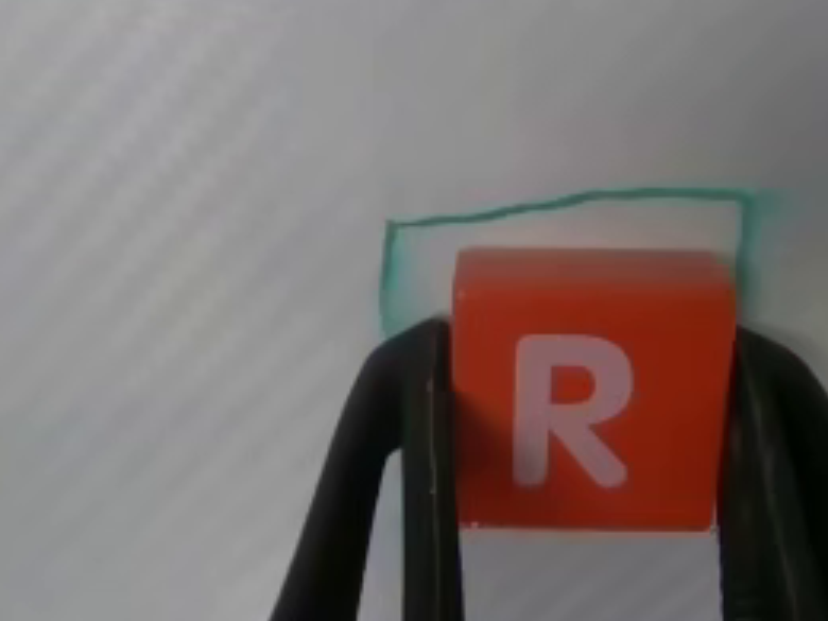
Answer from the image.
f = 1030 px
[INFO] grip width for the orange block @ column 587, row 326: 1.1 inches
